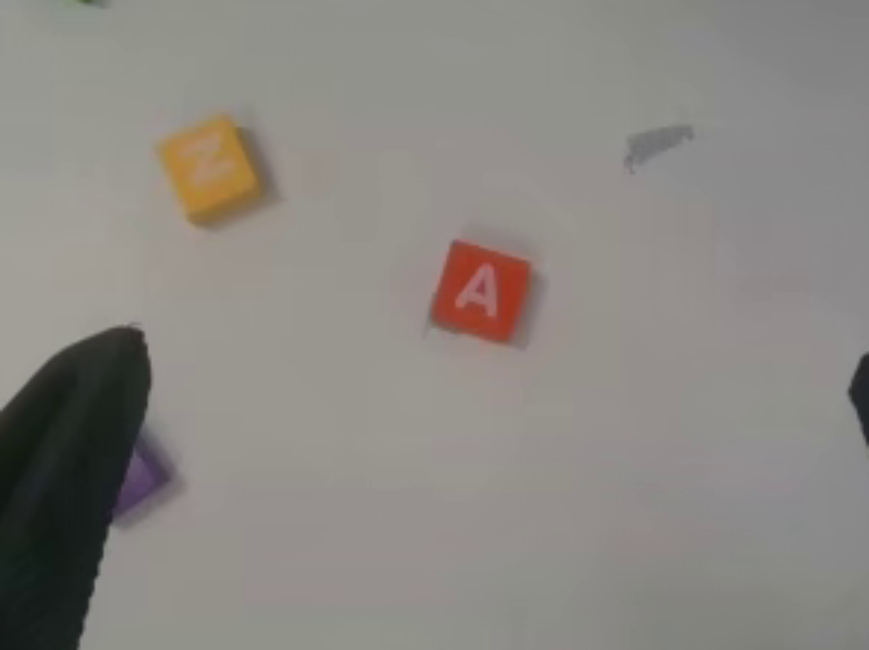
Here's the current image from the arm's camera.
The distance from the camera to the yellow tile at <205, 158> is 0.34 m.
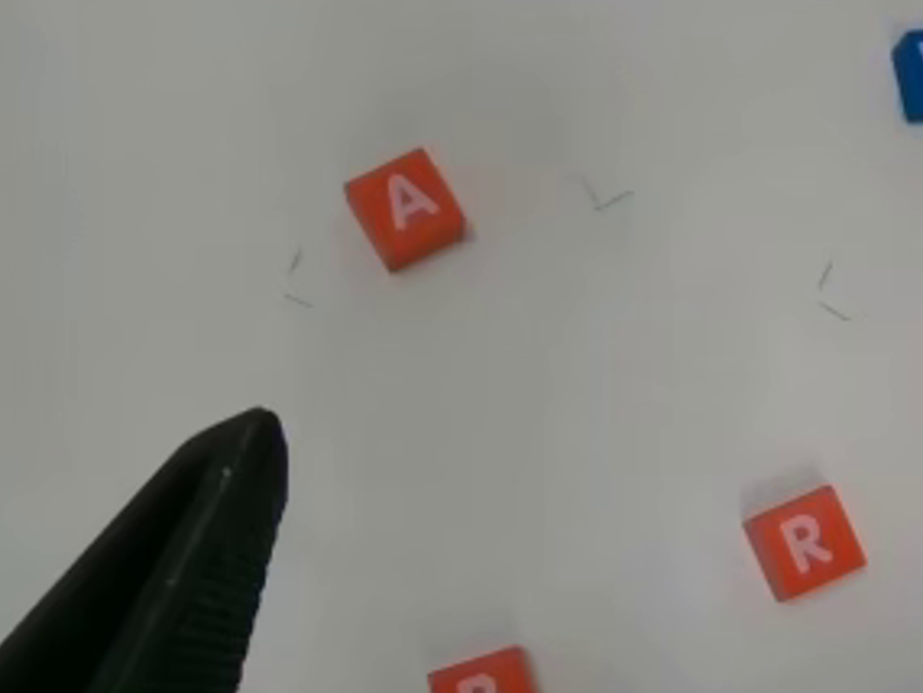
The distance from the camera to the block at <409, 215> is 0.34 m.
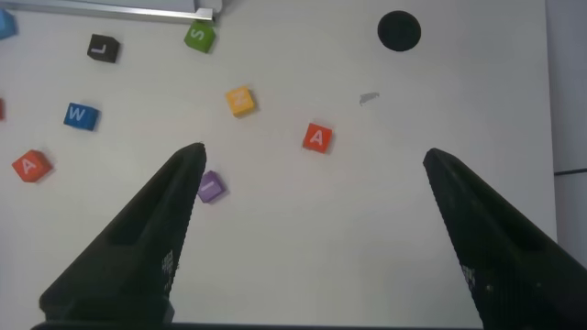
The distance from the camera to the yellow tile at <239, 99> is 0.37 m.
